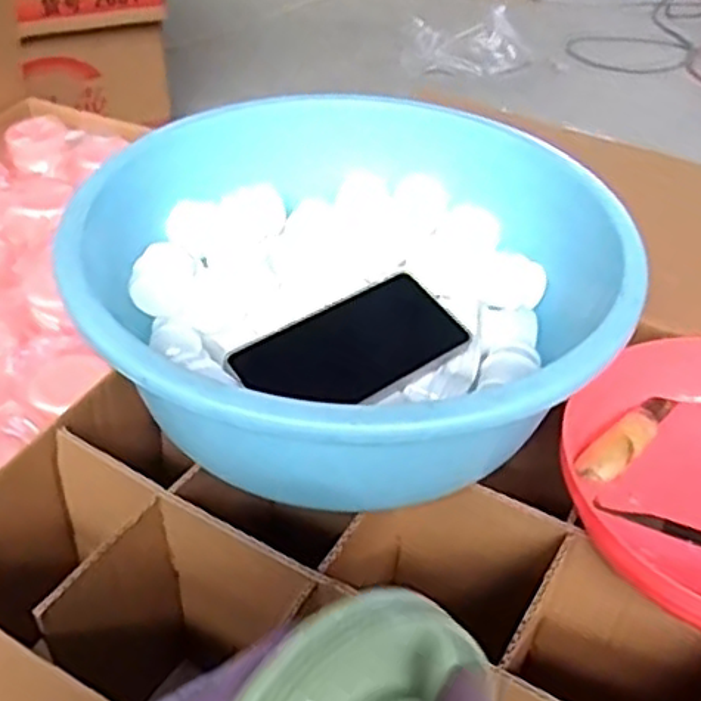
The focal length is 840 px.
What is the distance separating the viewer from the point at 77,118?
115.7 centimetres

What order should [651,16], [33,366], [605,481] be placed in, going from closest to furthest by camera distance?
[605,481] < [33,366] < [651,16]

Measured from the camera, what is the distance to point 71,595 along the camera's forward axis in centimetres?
47.5

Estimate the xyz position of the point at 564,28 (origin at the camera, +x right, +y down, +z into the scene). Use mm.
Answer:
(531, -798, 2080)

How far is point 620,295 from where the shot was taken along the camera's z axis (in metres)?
0.495

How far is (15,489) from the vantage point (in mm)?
539

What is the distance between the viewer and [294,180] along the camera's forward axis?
0.673 metres

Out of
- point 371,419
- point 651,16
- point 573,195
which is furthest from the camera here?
point 651,16

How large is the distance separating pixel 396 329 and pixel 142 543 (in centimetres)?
21.3

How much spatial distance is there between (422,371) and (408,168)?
207 mm

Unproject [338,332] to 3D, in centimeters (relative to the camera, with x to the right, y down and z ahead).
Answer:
(-0.8, -1.2, 55.0)

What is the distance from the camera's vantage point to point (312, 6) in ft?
6.383

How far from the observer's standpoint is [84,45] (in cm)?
133.5

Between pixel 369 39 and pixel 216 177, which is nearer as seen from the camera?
pixel 216 177

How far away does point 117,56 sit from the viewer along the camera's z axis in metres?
1.381

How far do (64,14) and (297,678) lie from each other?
123.8 centimetres

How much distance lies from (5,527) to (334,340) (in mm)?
245

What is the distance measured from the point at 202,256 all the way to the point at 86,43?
0.896 metres

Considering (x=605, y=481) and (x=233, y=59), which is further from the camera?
(x=233, y=59)

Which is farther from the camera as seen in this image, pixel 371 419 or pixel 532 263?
pixel 532 263

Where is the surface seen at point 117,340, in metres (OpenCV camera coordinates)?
(-0.121, -0.005, 0.431)

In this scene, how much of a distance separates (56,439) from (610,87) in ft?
5.409

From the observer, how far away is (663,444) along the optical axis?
23.02 inches
